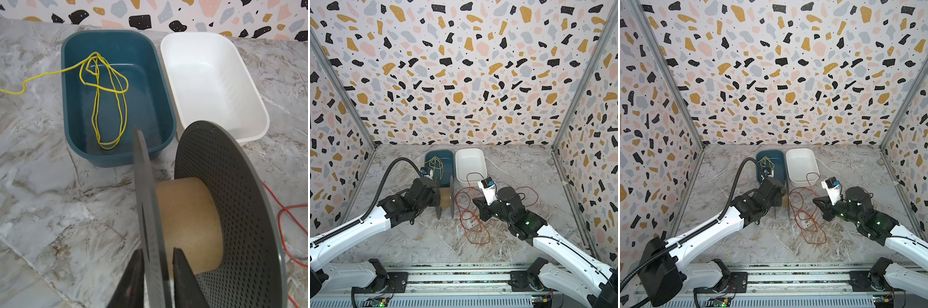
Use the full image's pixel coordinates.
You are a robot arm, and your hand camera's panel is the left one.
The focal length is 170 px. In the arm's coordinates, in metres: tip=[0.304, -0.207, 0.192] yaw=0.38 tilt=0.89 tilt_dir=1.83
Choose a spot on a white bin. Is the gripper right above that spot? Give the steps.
White bin: at (209, 80)
Spot straight below the gripper: (157, 262)
Offset right in the image ~ 0.146 m
Offset up in the image ~ 0.334 m
Image right, in the arm's axes = (cos(yaw), sin(yaw)) = (cos(0.38), sin(0.38)) = (0.929, 0.371)
Image up, in the arm's axes = (-sin(yaw), cos(yaw)) = (-0.371, 0.929)
Move = offset right * image right + offset up * image up = 0.146 * (0.929, 0.371) + 0.334 * (-0.371, 0.929) = (0.012, 0.364) m
New position = tip + move = (0.304, -0.207) + (0.012, 0.364) = (0.316, 0.157) m
Length of the move = sqrt(0.012**2 + 0.364**2) = 0.364 m
Lined up (within 0.02 m)? 0.364 >= 0.02, so no
